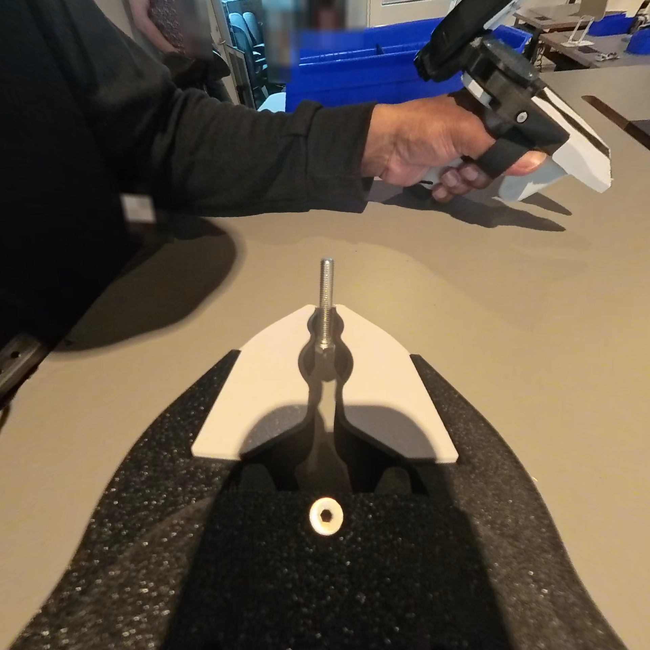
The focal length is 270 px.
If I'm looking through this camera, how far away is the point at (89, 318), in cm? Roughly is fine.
About 24 cm
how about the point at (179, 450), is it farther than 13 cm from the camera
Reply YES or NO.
NO
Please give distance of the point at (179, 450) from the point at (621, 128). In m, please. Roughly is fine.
About 0.62 m
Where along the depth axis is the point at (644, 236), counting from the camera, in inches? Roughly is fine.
About 10 in
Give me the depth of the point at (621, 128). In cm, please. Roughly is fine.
About 38 cm
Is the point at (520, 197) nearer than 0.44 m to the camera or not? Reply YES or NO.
YES
